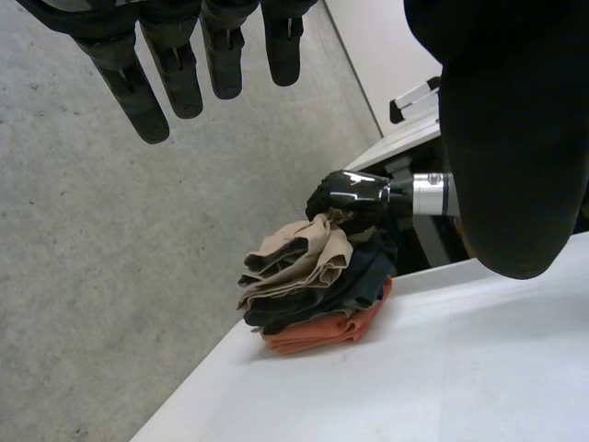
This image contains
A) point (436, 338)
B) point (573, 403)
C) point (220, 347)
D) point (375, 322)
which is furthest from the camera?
point (220, 347)

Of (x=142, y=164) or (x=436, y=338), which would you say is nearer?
(x=436, y=338)

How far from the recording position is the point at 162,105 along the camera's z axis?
0.94 metres

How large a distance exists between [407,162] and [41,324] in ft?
4.69

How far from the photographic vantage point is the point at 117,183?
2.526ft

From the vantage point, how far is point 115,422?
0.62m

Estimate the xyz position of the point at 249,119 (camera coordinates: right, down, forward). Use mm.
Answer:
(-161, -372, 1280)

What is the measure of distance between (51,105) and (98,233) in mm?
268

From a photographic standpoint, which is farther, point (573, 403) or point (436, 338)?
point (436, 338)

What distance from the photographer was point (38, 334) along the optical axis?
22.46 inches

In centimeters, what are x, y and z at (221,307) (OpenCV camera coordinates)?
(-18.6, 20.8, 90.5)

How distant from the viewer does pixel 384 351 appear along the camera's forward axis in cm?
52.2

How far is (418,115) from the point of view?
1.85 metres

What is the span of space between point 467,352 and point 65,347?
24.26 inches

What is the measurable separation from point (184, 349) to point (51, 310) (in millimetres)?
280

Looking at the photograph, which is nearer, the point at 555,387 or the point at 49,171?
the point at 555,387

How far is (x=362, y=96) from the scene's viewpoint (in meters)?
2.57

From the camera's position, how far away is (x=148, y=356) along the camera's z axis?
71.0cm

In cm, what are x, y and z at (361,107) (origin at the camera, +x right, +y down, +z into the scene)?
(45.2, -80.3, 247.9)

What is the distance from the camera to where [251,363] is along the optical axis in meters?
0.68

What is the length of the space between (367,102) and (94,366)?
235.5 cm

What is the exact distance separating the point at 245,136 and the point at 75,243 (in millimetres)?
692

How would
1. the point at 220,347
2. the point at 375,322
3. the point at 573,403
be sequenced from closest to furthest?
the point at 573,403 < the point at 375,322 < the point at 220,347
